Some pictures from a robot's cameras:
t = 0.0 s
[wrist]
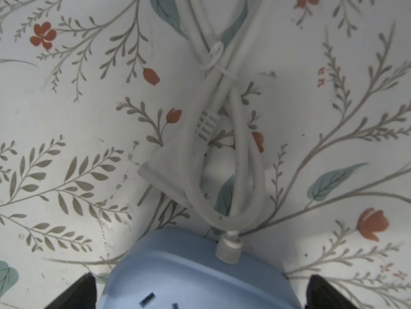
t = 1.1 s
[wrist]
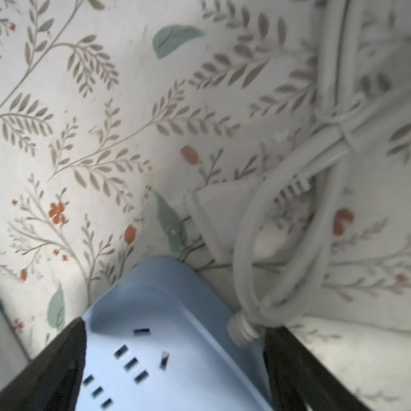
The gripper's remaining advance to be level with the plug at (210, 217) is 0.029 m.
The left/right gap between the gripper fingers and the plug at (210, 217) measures 0.017 m right.
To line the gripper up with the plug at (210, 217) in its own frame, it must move 0.034 m up.
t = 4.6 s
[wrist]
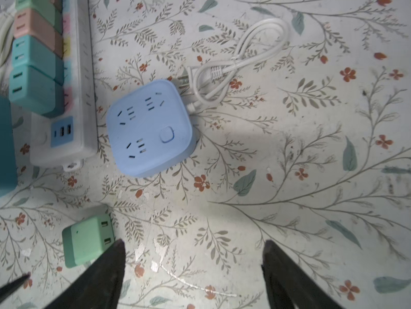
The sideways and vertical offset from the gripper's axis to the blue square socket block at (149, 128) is 0.050 m left and 0.018 m up.
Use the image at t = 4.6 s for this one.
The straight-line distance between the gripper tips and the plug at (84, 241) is 0.158 m.
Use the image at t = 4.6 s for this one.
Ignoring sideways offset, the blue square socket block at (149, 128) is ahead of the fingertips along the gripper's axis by 0.129 m.
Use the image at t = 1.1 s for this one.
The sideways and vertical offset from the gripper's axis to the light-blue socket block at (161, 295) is 0.004 m left and 0.015 m up.
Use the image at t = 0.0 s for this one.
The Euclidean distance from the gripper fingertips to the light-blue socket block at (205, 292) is 0.006 m.
